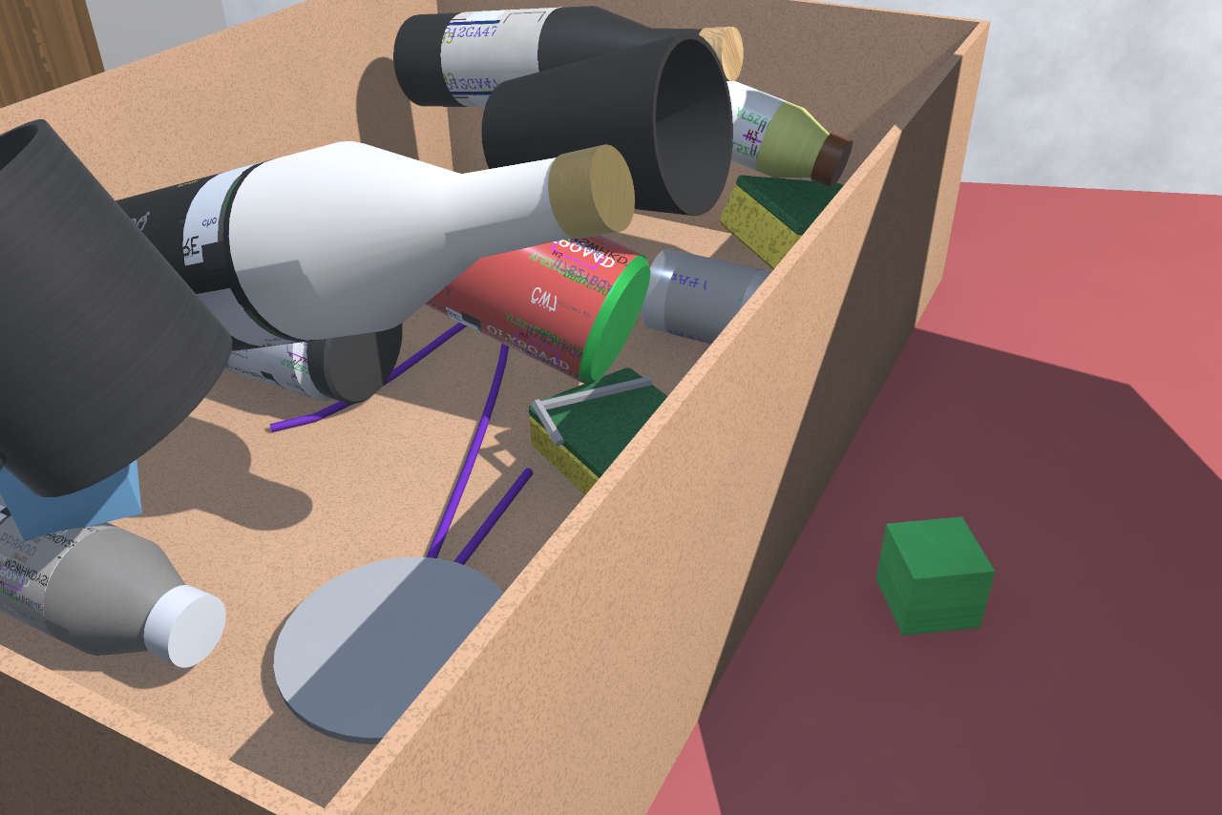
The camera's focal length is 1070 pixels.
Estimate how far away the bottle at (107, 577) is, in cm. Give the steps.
Real size ≈ 5.1 cm
Edges: (88, 653), (120, 528)
Apparent size = √((120 - 88)² + (653 - 528)²) = 129 px
Depth = focal length · real size / apparent size = 1070 · 5.1 / 129 = 42.3 cm
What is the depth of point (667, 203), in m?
0.516
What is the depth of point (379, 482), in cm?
54.6
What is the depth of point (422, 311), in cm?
69.0
